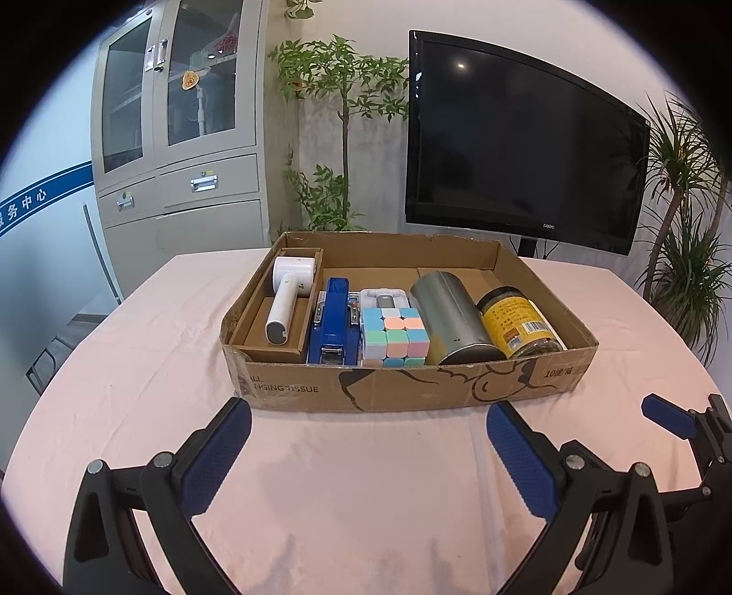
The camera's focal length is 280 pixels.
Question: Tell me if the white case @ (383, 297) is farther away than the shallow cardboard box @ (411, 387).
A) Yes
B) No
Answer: A

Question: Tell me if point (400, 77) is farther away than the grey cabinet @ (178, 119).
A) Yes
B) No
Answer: A

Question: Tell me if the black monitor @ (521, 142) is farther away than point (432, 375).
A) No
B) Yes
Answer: B

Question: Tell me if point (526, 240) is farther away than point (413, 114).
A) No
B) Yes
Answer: B

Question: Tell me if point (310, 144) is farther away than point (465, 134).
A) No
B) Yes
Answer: B

